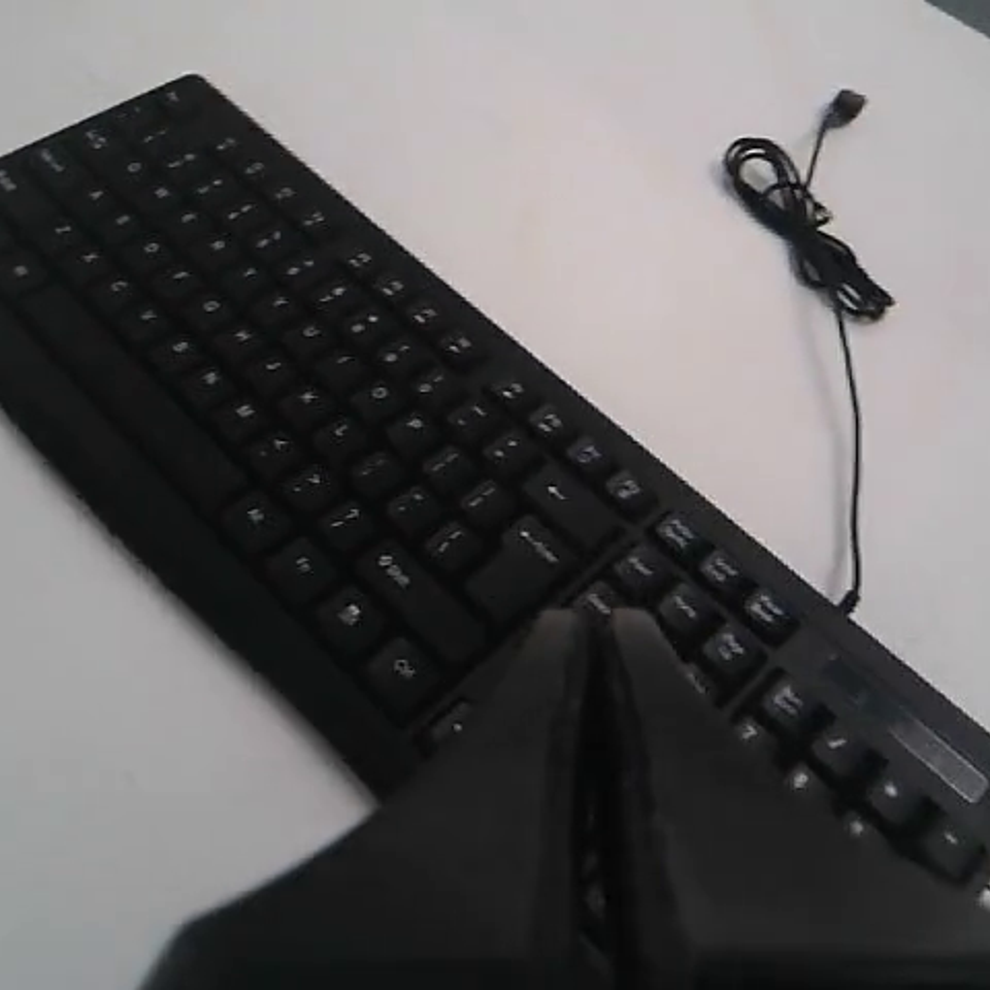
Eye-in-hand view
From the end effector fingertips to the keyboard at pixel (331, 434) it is 9.5 in.
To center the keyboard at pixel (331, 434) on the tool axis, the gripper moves 3.2 in left and 1.6 in down.
